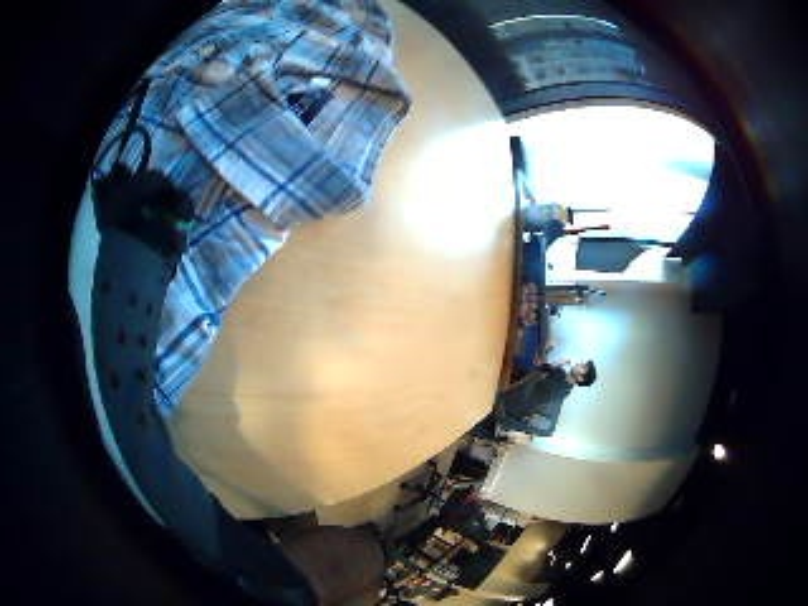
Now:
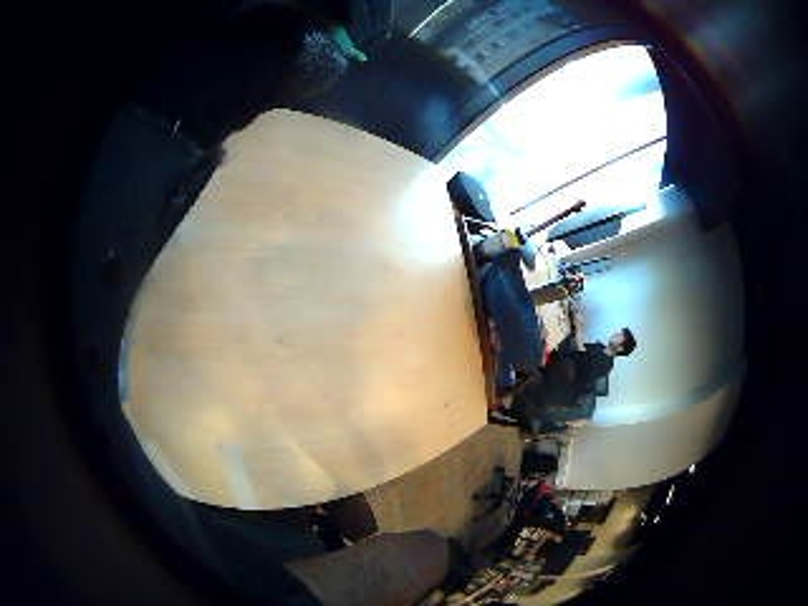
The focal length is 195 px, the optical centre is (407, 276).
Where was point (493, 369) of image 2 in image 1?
[514, 347]
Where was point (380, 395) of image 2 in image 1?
[405, 322]
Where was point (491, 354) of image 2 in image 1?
[517, 328]
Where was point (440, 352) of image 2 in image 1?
[483, 292]
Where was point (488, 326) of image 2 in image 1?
[521, 296]
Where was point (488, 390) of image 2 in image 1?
[504, 371]
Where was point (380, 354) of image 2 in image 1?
[426, 241]
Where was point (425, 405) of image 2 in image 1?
[454, 367]
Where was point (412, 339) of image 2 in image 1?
[465, 251]
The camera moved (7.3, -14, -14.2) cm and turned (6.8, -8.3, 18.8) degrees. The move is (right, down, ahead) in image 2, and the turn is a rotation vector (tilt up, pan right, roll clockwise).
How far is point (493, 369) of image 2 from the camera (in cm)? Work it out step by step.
Same point in image 1: (514, 347)
Lens distortion: too large to triangulate
Depth by eye ≈ 41.4 cm
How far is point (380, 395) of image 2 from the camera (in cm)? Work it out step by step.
Same point in image 1: (405, 322)
Lens distortion: too large to triangulate
Depth by eye ≈ 26.9 cm
